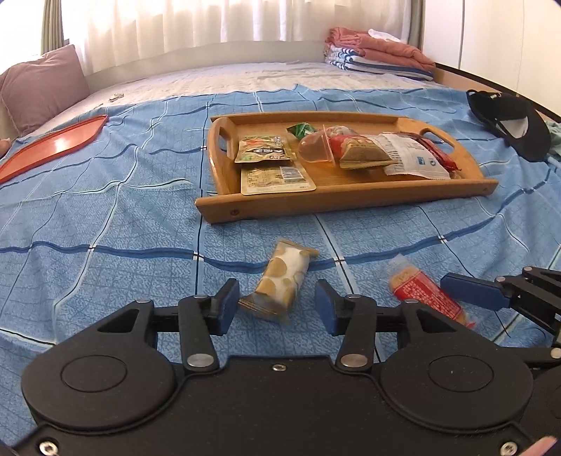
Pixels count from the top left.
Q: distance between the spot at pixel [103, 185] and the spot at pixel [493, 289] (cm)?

41

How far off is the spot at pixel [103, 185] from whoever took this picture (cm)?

28

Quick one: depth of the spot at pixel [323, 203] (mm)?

234

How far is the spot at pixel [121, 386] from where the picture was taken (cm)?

4

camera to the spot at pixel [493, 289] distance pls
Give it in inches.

5

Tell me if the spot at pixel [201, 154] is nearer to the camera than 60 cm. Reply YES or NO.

YES

